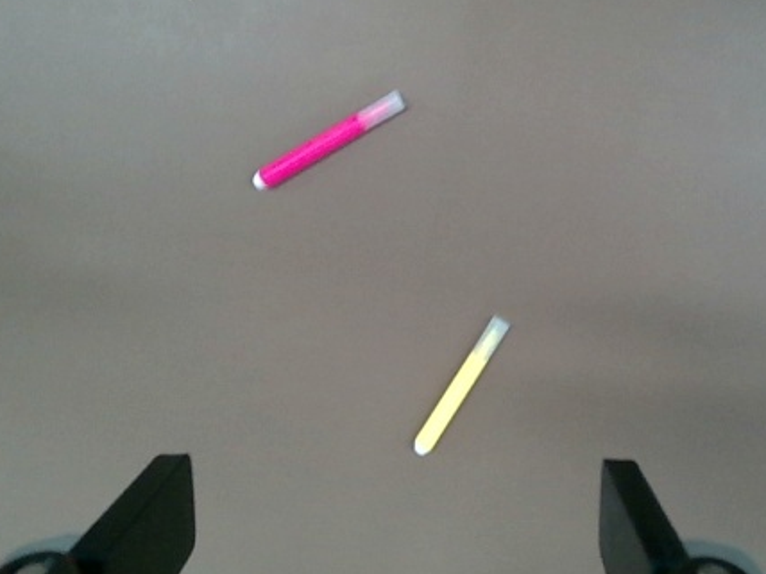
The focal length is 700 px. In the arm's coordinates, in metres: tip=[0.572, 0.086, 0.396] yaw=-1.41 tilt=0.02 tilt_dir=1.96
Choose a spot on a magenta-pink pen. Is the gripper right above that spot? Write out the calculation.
Magenta-pink pen: pixel (340, 135)
Going straight down, the gripper lands at: (441, 237)
Error right in the picture ≈ -0.078 m
Error up in the picture ≈ 0.084 m
Picture right, in the arm's axes = (cos(yaw), sin(yaw)) = (cos(-1.41), sin(-1.41)) = (0.160, -0.987)
Picture up, in the arm's axes = (-sin(yaw), cos(yaw)) = (0.987, 0.160)
Move = error right * picture right + error up * picture up = -0.078 * (0.160, -0.987) + 0.084 * (0.987, 0.160) = (0.070, 0.090) m
Target = tip + move = (0.572, 0.086) + (0.070, 0.090) = (0.642, 0.176) m
Distance to move = sqrt(0.070^2 + 0.090^2) = 0.114 m
Lined up (within 0.02 m)? 0.114 >= 0.02, so no
